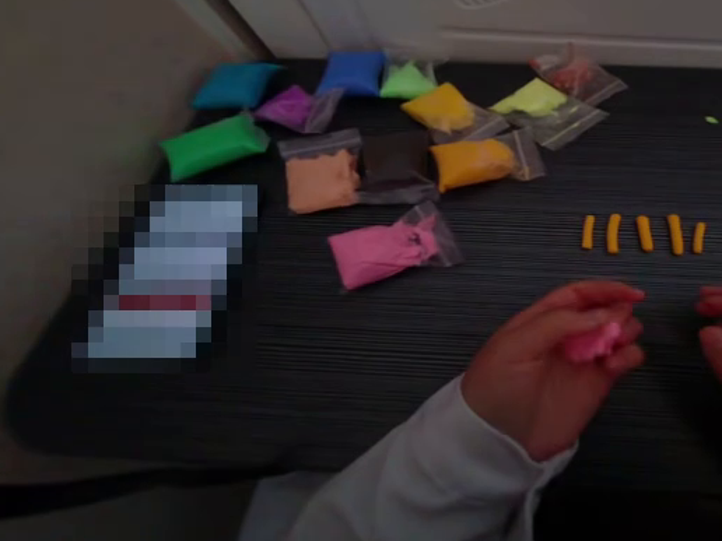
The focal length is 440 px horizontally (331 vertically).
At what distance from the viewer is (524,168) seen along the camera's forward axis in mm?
280

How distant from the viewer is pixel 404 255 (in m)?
0.29

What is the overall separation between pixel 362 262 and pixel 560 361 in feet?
0.44

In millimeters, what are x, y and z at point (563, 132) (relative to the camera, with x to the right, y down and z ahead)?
(137, -126, 279)

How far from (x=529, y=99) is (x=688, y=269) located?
204 millimetres

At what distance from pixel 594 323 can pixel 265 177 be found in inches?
10.48

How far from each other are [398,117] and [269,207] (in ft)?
0.41

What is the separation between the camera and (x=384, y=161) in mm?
311

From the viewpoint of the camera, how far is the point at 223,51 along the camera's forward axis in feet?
1.27

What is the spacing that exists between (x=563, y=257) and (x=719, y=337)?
0.366 feet

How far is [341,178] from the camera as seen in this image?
318 millimetres

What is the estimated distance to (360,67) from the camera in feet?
1.14

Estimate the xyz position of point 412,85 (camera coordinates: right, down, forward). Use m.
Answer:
(0.031, -0.192, 0.334)

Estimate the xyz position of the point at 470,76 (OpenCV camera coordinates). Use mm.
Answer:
(86, -229, 362)

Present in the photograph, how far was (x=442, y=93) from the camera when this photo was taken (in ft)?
1.06

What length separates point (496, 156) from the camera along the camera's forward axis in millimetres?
279

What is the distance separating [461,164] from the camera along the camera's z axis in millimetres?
287
